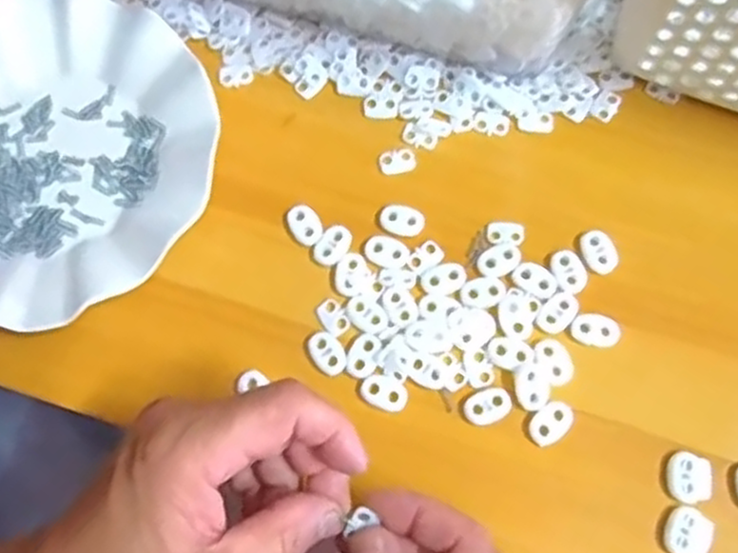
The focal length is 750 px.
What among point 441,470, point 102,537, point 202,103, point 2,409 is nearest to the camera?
point 102,537

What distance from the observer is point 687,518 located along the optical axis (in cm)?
34.1

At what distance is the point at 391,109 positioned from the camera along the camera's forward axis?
1.349 feet

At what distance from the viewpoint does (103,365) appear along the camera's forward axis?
37.5 centimetres

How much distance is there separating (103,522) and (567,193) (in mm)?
270

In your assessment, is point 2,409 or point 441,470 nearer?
point 441,470

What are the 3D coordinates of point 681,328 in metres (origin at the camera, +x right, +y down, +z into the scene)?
(0.154, 0.026, 0.371)

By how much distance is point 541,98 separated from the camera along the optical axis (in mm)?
408

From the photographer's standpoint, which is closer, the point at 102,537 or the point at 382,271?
the point at 102,537

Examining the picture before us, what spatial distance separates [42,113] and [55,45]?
39 mm

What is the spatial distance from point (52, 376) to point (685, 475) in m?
0.306

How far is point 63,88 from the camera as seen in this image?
0.418 meters

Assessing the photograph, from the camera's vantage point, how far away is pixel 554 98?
1.338 feet

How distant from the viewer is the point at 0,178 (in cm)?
40.6

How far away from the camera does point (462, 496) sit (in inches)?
13.86

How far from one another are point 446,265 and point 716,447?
6.06 inches

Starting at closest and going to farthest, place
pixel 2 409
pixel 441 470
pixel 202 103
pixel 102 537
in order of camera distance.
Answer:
pixel 102 537 < pixel 441 470 < pixel 202 103 < pixel 2 409

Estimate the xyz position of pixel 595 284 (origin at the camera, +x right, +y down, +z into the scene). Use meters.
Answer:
(0.115, 0.004, 0.380)

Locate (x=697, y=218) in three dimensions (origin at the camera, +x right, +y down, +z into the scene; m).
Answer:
(0.169, -0.030, 0.387)

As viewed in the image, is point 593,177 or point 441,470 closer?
point 441,470

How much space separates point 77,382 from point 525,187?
0.249 meters

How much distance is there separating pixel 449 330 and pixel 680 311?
115 mm

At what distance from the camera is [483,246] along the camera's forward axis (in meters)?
0.386
